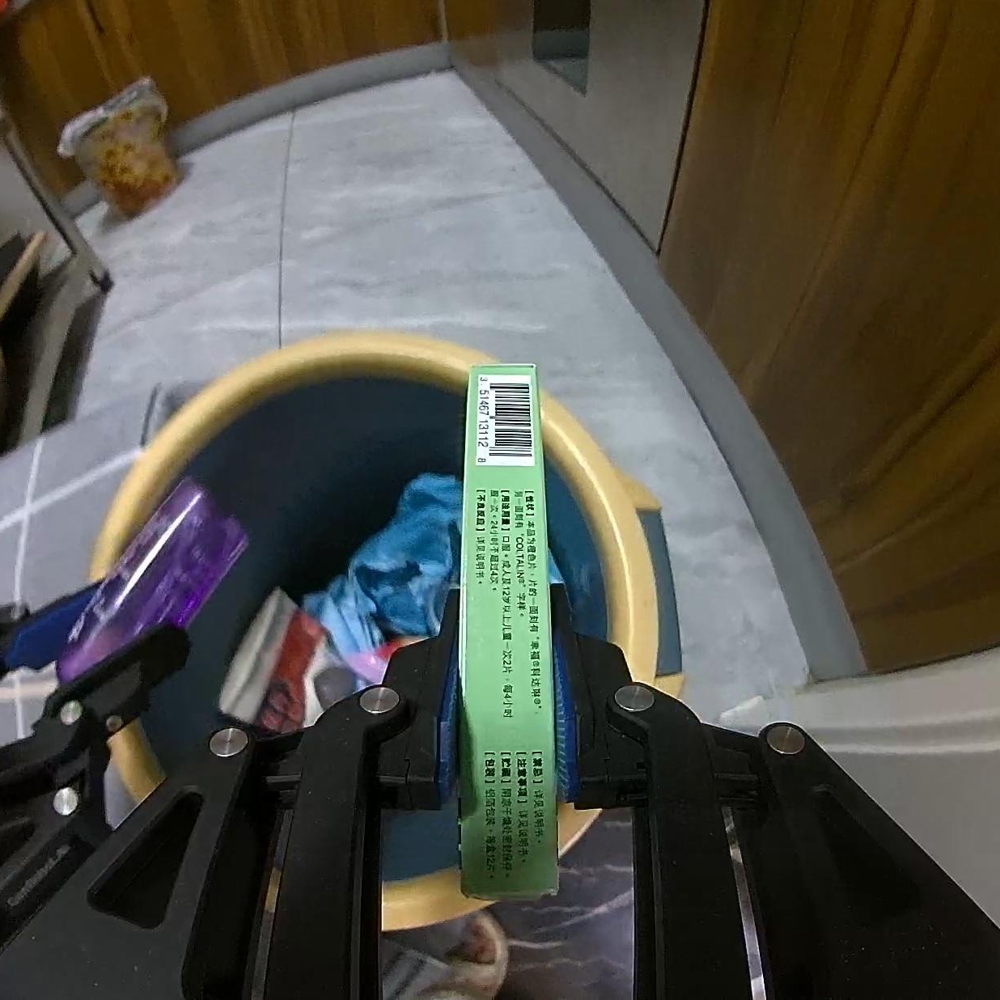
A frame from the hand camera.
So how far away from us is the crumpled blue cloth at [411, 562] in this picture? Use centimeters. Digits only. 30.9
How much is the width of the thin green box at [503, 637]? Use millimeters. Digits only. 19
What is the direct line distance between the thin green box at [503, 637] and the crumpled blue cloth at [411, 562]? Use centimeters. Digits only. 22.3
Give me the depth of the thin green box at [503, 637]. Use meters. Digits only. 0.095
